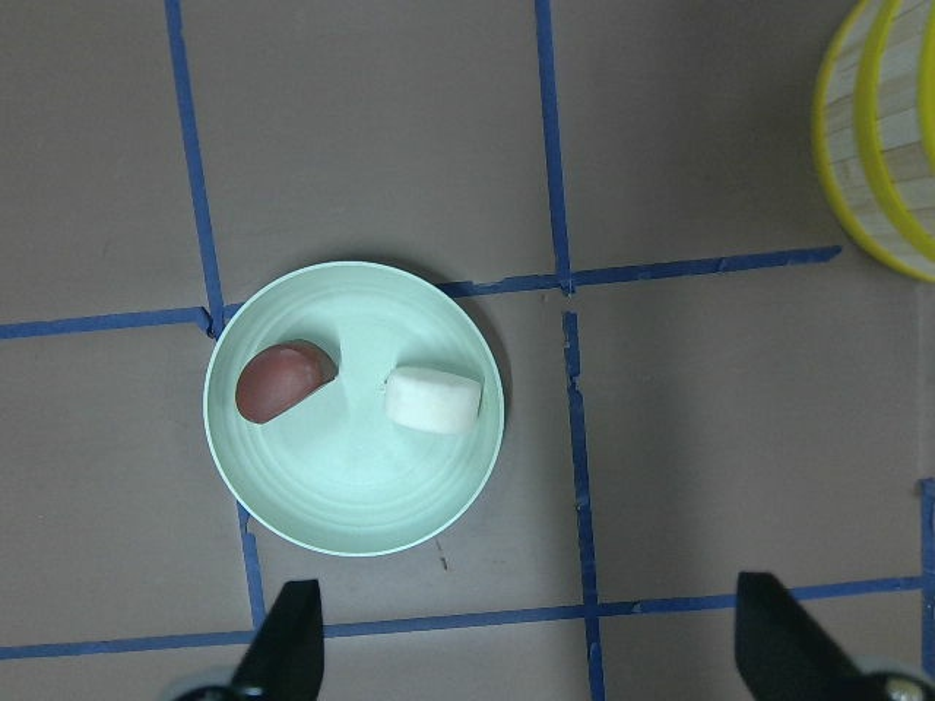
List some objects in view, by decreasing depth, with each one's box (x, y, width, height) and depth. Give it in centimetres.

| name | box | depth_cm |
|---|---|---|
| light green plate | [203, 261, 301, 295] | 48.0 |
| white toy food | [384, 367, 98, 67] | 43.3 |
| reddish brown toy food | [235, 340, 102, 84] | 43.3 |
| yellow basket | [812, 0, 123, 282] | 39.3 |

